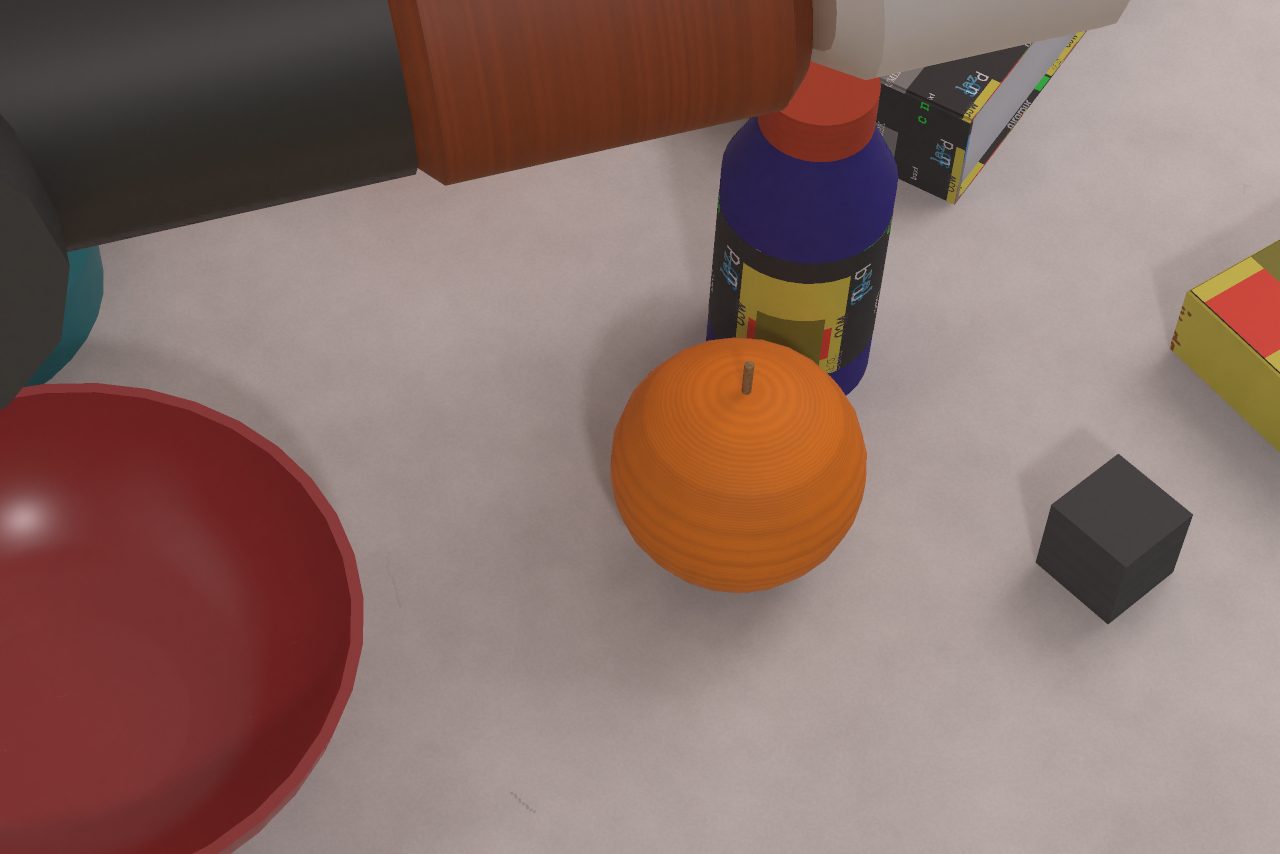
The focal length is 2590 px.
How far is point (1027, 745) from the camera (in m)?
0.652
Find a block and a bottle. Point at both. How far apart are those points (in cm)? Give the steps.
Block: pixel (1113, 538), depth ~ 66.1 cm
Bottle: pixel (806, 225), depth ~ 65.8 cm
Difference across the image ~ 11.2 cm
Depth difference = 66.1 - 65.8 = 0.3 cm
Straight-line distance = sqrt(difference across the image**2 + depth difference**2) = sqrt(11.2**2 + 0.3**2) = 11.2 cm
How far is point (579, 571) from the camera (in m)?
0.680
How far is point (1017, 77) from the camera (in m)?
0.772
